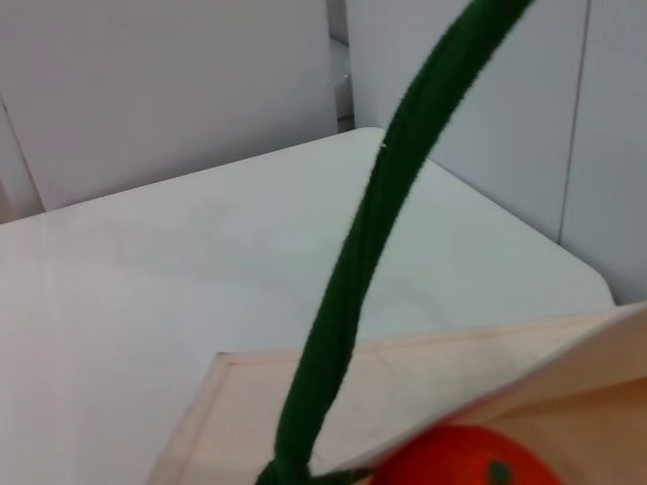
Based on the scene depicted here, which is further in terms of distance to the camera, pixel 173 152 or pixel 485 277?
pixel 173 152

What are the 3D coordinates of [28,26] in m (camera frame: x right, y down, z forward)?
(-0.306, -0.220, 0.626)

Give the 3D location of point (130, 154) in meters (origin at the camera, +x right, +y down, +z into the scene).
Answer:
(-0.239, -0.108, 0.737)

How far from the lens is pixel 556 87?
19.17 inches

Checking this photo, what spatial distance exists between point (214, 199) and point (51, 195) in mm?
196

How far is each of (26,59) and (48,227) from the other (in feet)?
0.580

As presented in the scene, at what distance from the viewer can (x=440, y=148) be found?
68.2 centimetres

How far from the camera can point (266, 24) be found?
74.8 cm

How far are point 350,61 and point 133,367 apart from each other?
1.800 feet

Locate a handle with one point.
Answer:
[374, 244]

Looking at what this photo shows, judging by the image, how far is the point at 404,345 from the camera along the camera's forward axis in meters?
0.443

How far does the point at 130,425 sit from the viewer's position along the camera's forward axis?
1.381ft

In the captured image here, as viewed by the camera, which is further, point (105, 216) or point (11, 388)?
point (105, 216)

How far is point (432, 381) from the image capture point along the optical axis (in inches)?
16.00

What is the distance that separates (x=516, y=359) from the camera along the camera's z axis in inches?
16.17

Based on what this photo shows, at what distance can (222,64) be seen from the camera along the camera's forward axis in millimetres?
742

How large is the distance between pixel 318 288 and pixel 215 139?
0.337m
